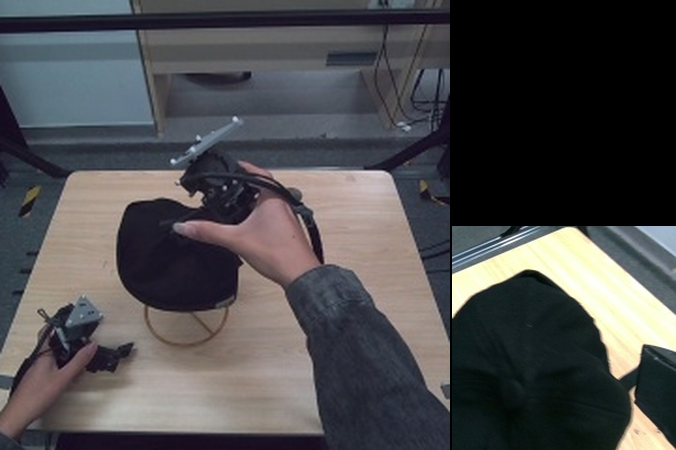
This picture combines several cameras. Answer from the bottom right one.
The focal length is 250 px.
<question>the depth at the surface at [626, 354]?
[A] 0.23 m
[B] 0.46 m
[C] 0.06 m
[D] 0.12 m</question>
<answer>B</answer>
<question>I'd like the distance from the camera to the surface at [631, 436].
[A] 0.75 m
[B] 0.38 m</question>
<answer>B</answer>
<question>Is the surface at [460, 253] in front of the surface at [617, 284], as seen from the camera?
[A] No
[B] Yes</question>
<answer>A</answer>
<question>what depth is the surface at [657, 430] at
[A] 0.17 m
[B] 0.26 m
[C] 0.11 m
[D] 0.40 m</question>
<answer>D</answer>
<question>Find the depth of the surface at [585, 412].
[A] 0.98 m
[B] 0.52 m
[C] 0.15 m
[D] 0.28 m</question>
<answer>C</answer>
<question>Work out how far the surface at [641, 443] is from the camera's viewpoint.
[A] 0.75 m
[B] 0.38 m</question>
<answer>B</answer>
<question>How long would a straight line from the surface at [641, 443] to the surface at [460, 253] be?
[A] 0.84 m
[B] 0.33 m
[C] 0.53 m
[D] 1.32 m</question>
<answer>D</answer>
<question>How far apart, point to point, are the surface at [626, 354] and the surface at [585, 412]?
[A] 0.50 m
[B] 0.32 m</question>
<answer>B</answer>
